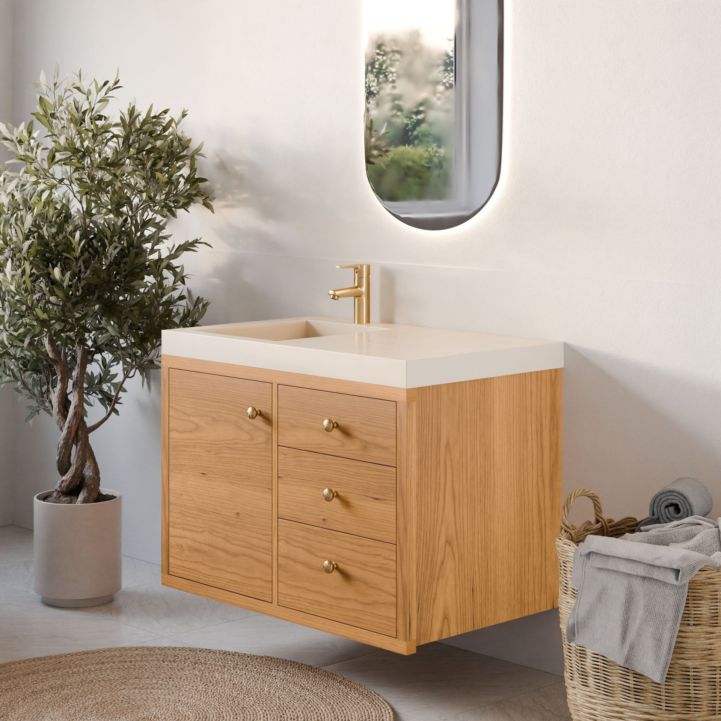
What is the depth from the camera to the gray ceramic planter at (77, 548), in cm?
308.0
